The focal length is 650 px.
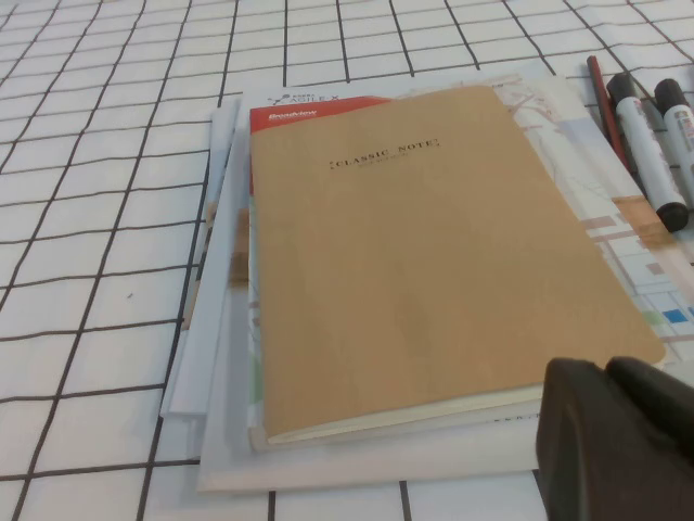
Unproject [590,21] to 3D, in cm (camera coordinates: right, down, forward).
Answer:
(19.7, -19.7, 52.4)

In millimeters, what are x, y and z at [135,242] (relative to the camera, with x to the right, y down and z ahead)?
(-114, -15, 364)

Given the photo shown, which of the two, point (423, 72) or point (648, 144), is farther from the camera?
point (423, 72)

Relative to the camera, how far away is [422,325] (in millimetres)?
250

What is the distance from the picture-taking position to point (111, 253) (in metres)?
0.360

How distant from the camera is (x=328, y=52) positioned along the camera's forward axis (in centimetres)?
53.1

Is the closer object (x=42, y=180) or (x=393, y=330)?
(x=393, y=330)

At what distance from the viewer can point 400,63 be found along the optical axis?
502 millimetres

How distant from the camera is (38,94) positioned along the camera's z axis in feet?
1.721

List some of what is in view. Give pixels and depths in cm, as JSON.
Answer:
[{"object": "notebook", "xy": [434, 250], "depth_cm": 28.1}]

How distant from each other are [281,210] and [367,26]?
0.307 m

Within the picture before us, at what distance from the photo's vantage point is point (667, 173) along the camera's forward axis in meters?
0.339

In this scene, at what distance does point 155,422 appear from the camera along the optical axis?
0.272m

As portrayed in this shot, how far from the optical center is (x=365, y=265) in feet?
0.917

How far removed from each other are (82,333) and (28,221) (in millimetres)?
114

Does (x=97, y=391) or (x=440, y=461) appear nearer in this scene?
(x=440, y=461)

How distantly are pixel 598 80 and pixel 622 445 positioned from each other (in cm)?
40.7

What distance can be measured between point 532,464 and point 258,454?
0.323 ft
